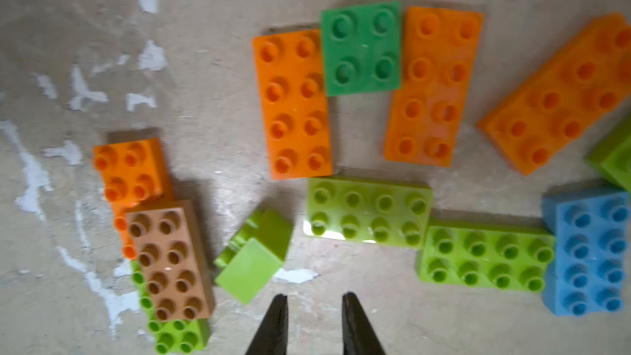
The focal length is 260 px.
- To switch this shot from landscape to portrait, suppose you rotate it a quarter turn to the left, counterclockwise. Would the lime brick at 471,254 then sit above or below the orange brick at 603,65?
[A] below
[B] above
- A
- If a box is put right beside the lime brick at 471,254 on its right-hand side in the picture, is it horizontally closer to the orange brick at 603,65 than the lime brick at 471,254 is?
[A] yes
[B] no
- A
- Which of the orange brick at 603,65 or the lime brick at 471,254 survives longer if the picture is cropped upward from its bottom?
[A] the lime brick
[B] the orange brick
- B
